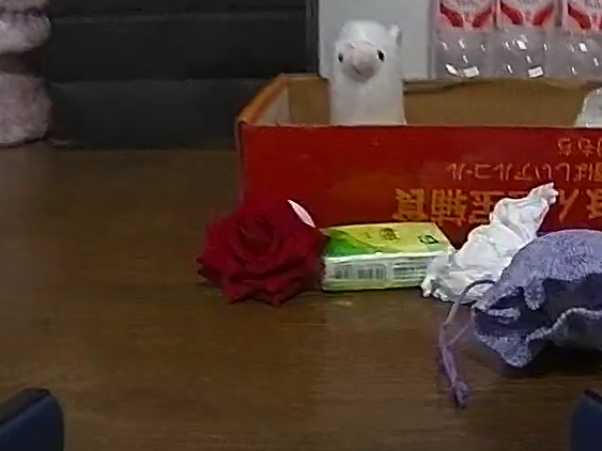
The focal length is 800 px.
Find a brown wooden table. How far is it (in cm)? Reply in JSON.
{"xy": [1, 316], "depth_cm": 35.7}
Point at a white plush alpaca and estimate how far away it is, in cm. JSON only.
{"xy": [366, 73], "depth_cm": 52.6}
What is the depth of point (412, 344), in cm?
33.1
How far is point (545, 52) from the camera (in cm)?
74.4
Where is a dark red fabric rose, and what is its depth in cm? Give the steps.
Pixel: (264, 252)
Edge pixels: (203, 245), (320, 254)
Span in the image = √((320 − 203)² + (254 − 245)²) = 117 px
True span ≈ 5.7 cm
Distance from the camera = focal length × true span ÷ span in the image = 800 × 5.7 ÷ 117 = 39.0 cm
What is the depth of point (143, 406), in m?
0.283
